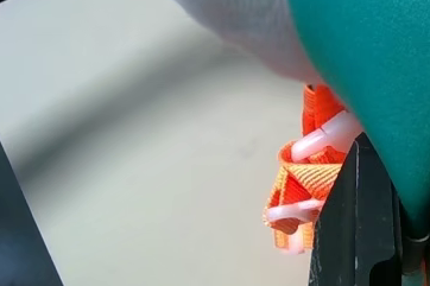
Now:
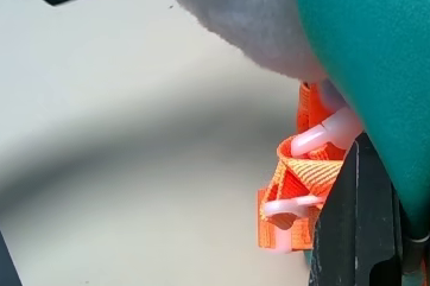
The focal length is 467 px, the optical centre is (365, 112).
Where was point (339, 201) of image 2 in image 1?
on the gripper
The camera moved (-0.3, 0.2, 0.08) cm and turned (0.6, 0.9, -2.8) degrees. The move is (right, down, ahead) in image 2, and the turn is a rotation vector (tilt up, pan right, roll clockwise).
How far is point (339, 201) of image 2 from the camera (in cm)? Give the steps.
Same point in image 1: it moves with the camera, so can't triangulate
Estimated depth: about 8.9 cm
